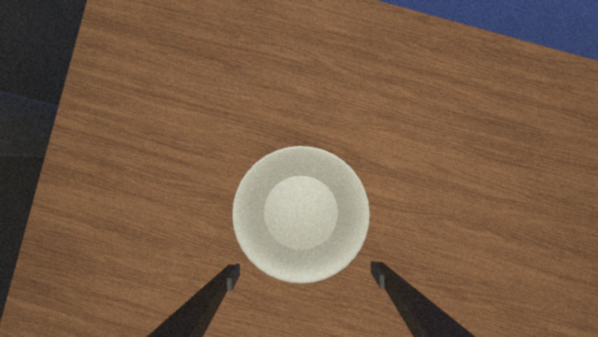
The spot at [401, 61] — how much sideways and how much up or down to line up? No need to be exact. Slide 12 cm right and 17 cm up.
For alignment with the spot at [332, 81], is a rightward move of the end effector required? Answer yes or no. yes
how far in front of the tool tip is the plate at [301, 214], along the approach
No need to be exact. About 21 cm along the axis.
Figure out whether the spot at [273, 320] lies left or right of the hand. Left, judging by the image.
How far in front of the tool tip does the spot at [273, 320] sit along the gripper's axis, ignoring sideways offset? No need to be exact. About 21 cm.
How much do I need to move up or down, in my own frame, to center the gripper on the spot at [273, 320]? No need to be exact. 15 cm down.
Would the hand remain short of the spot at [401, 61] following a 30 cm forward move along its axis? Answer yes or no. no
